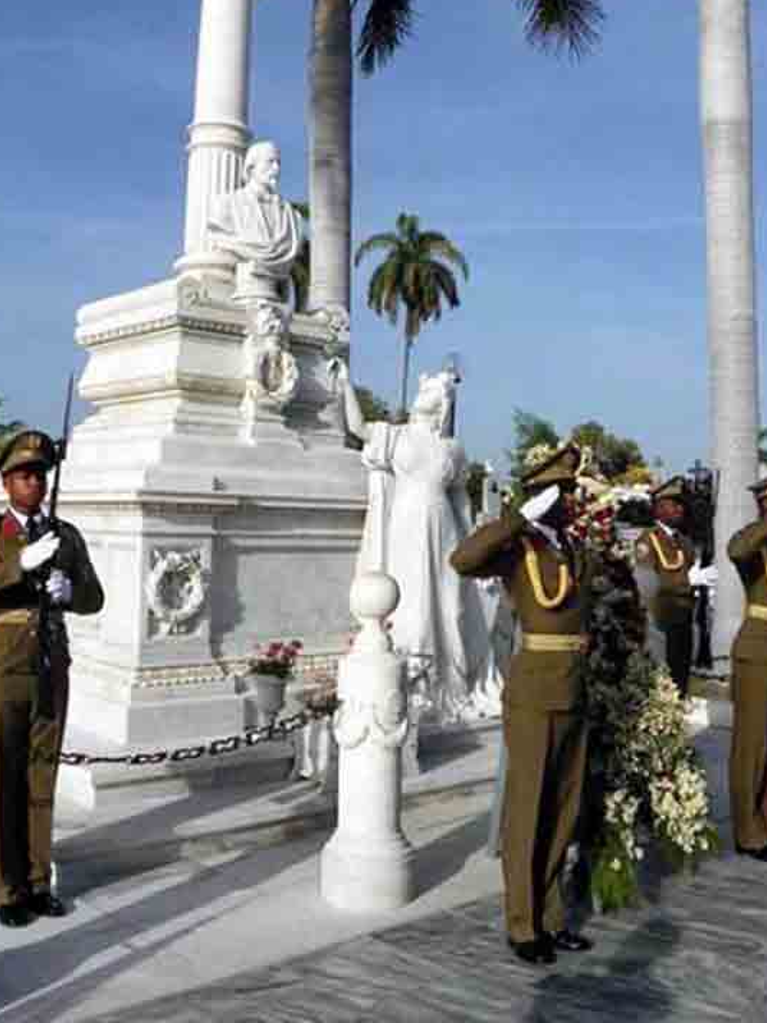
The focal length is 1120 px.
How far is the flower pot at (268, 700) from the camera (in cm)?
702.3
